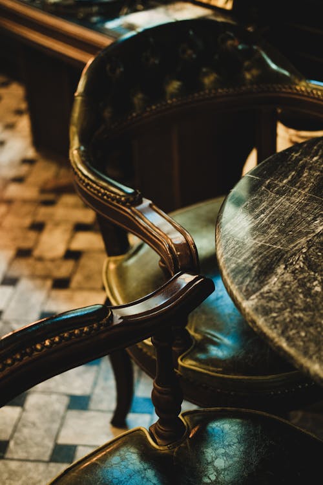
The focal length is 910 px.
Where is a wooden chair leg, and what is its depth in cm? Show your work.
Location: (122, 386)
Edge pixels: (122, 349), (122, 427)
Span in the image = 427 - 349 = 78 px
Actual span ~ 18.1 cm
Distance = focal length * actual span / span in the image = 910 * 18.1 / 78 = 211.2 cm
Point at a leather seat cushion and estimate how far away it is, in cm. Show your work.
Location: (206, 319)
Edge pixels: (144, 244), (264, 387)
Span in the image = sqrt((264 - 144)**2 + (387 - 244)**2) = 187 px
Actual span ~ 37.3 cm
Distance = focal length * actual span / span in the image = 910 * 37.3 / 187 = 181.5 cm
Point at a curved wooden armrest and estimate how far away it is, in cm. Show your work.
Location: (135, 215)
Edge pixels: (70, 158), (198, 267)
Span in the image = sqrt((198 - 70)**2 + (267 - 158)**2) = 168 px
Actual span ~ 32.0 cm
Distance = focal length * actual span / span in the image = 910 * 32.0 / 168 = 173.3 cm
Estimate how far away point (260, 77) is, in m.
2.091
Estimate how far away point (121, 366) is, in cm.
208.1
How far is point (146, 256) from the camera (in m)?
1.984
